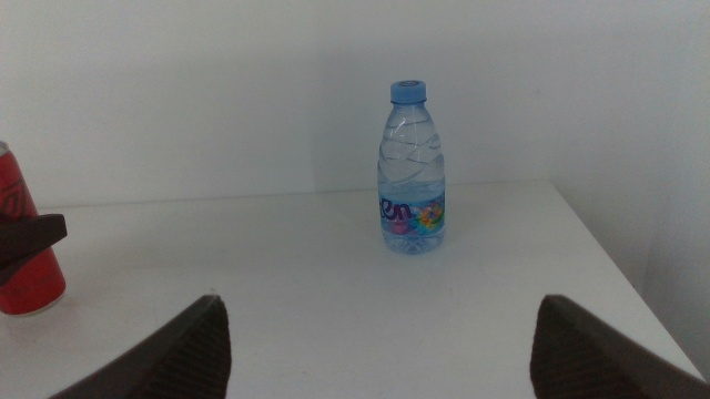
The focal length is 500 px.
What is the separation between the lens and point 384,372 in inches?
14.48

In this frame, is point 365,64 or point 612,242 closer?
point 365,64

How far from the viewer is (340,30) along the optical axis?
567mm

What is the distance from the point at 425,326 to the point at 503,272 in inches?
4.26

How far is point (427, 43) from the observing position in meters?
0.573

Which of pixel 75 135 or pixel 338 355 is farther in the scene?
pixel 75 135

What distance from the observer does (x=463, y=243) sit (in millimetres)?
526

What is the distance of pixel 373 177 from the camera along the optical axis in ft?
2.134

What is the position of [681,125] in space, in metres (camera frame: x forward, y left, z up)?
(0.586, -0.380, 0.086)

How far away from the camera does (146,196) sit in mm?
670

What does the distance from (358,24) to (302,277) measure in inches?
11.33

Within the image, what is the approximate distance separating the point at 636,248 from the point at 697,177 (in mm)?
151

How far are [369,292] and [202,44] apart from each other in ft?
1.126

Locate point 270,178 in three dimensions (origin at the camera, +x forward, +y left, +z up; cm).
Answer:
(65.4, 11.0, 2.6)

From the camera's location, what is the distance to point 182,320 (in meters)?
0.101

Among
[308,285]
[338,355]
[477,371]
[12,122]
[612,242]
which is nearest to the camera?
[477,371]

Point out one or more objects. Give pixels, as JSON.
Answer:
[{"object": "water bottle", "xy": [413, 183]}]

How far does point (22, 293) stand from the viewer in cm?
45.4
